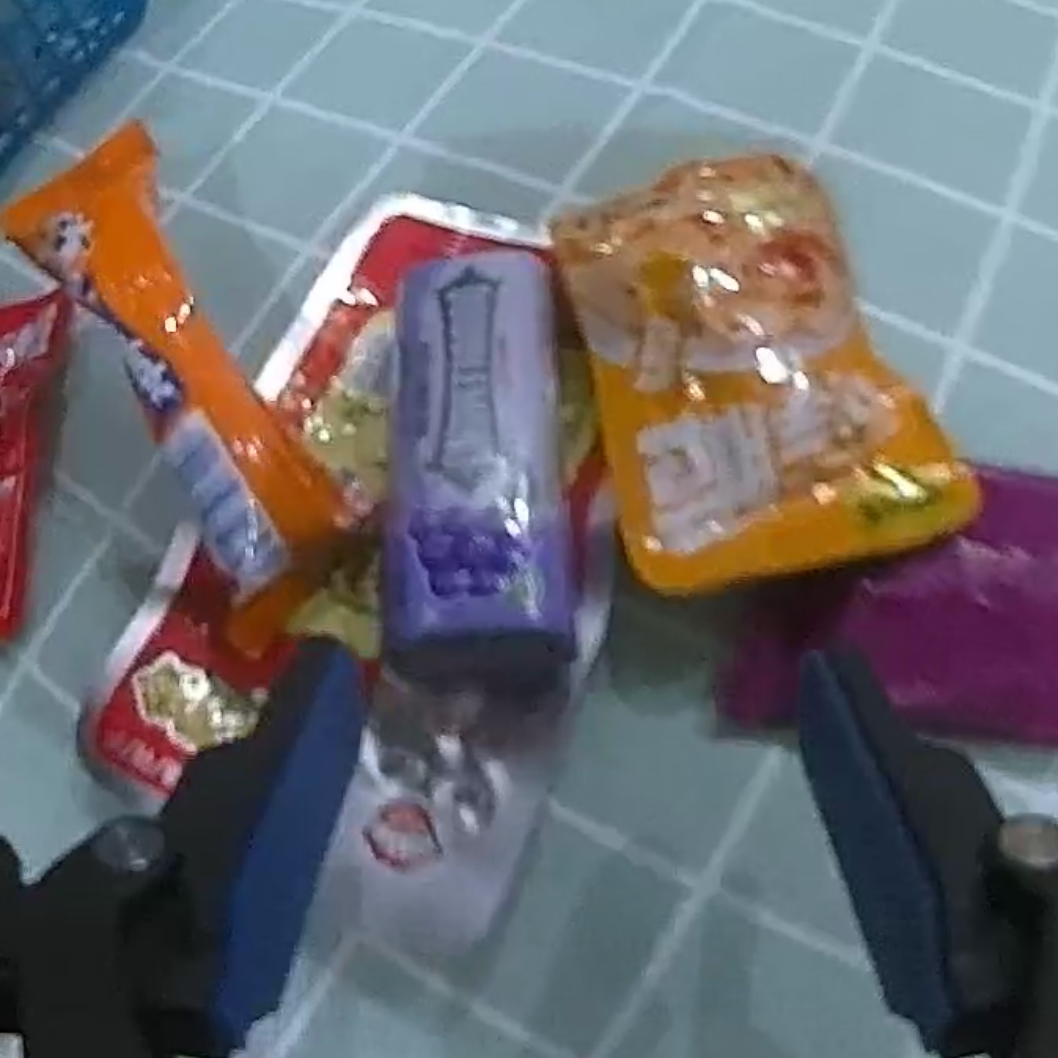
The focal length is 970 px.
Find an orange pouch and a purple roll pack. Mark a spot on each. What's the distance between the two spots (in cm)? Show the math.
Orange pouch: at (760, 437), depth ≈ 16.0 cm
Purple roll pack: at (472, 530), depth ≈ 14.4 cm
Difference across the image ≈ 4.8 cm
Depth difference = 16.0 − 14.4 = 1.6 cm
Total distance = √(difference across the image² + depth difference²) = √(4.8² + 1.6²) = 5.1 cm
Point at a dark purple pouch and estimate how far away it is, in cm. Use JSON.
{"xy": [1022, 629], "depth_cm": 13.8}
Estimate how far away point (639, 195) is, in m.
0.186
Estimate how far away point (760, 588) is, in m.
0.153
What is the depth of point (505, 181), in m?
0.207
